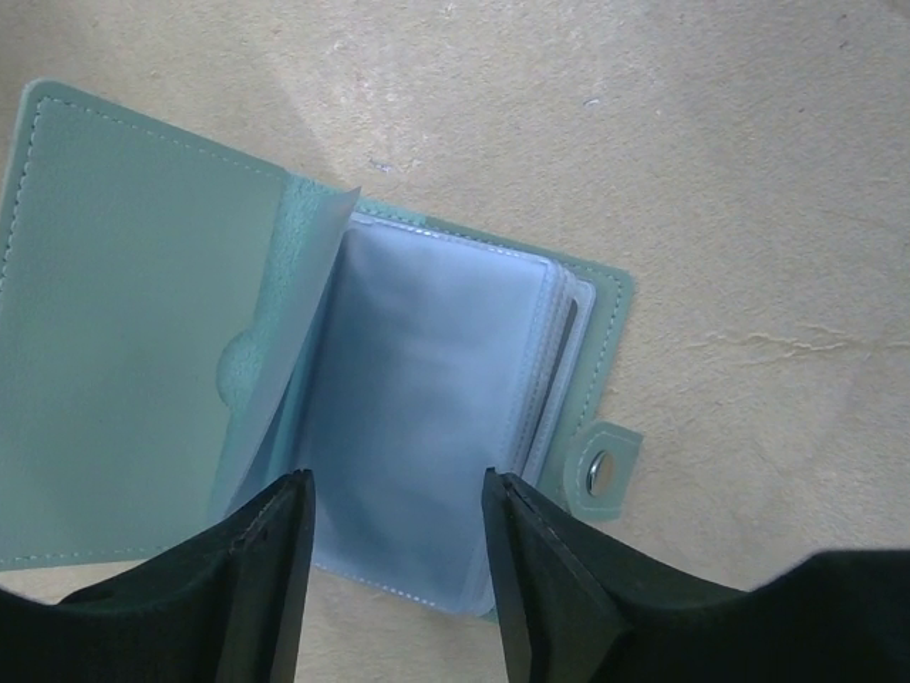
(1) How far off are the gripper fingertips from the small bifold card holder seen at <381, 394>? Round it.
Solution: Looks like 3 cm.
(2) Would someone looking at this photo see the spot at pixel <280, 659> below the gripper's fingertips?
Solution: Yes.
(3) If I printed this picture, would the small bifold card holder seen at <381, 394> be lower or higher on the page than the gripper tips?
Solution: In the picture, the small bifold card holder seen at <381, 394> appears higher than the gripper tips.
